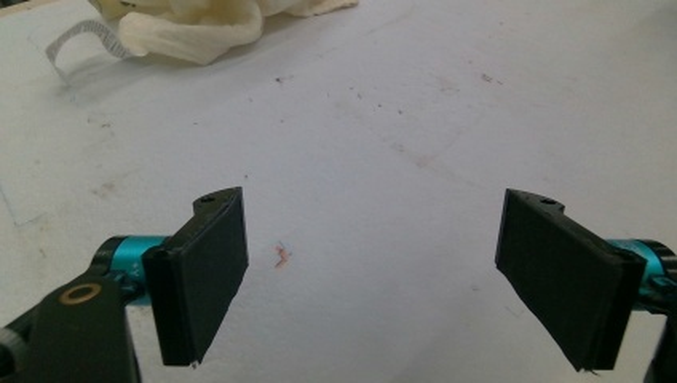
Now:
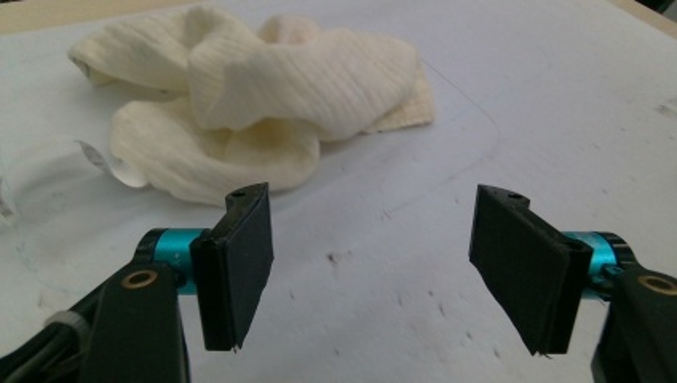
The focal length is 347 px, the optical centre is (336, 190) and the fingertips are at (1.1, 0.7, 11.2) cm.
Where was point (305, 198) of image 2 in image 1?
[257, 51]
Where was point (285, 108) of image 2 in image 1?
out of view
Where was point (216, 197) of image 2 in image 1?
[193, 53]
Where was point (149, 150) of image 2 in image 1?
[145, 31]
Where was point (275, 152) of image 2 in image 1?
[228, 17]
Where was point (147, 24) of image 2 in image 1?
out of view
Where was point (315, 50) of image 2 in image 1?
out of view
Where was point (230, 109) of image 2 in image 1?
out of view
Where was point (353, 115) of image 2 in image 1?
out of view
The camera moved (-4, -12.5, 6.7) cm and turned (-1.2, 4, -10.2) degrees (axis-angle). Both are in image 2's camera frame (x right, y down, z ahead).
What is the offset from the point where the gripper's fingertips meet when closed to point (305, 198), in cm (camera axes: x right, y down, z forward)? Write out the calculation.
Match in image 1: (257, 51)
Lens distortion: small
Corrected for the turn = (257, 51) rotated by (1.2, -4, 10.2) degrees = (258, 26)
Shift in y = 26 − 198 = -172 px
Pixels from centre = 26 − 190 = -164 px
Depth = (focal length × move down − pixels from centre × move ahead) ÷ shift = (347 × (-12.5) − (-164) × 6.7) ÷ (-172) = (-4337.5 − (-1098.8)) ÷ (-172) = -3238.7 ÷ (-172) = 18.8 cm
Right of the camera = (x − centre x) × depth ÷ focal length = (305 − 336) × 18.8 ÷ 347 = -1.7 cm
Down from the camera = (y − centre y) × depth ÷ focal length = (198 − 190) × 18.8 ÷ 347 = 0.4 cm
From the fingertips = (right, down, depth) − fingertips = (-1.7, 0.4, 18.8) − (1.1, 0.7, 11.2) = (-2.8, -0.3, 7.6) cm
Between the fingers? no
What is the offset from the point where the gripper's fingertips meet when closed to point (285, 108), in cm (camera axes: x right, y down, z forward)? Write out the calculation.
Match in image 1: out of view, so can't triangulate
Depth ≈ 16.9 cm
Right of the camera = (x − centre x) × depth ÷ focal length = (285 − 336) × 16.9 ÷ 347 = -2.5 cm
Down from the camera = (y − centre y) × depth ÷ focal length = (108 − 190) × 16.9 ÷ 347 = -4.0 cm
From the fingertips = (right, down, depth) − fingertips = (-2.5, -4.0, 16.9) − (1.1, 0.7, 11.2) = (-3.6, -4.7, 5.7) cm
Between the fingers? no
